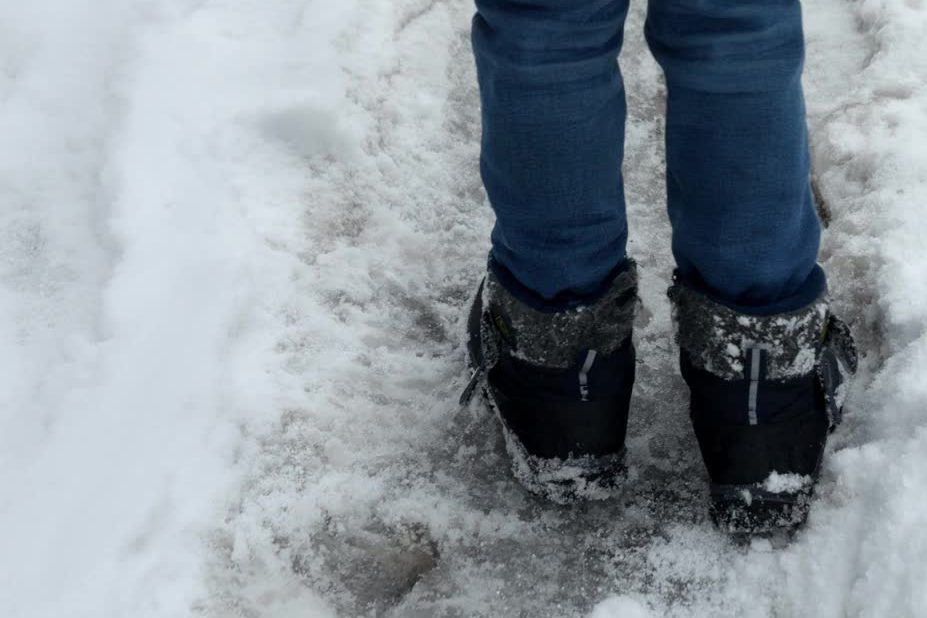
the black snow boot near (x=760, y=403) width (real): 4.4 inches.
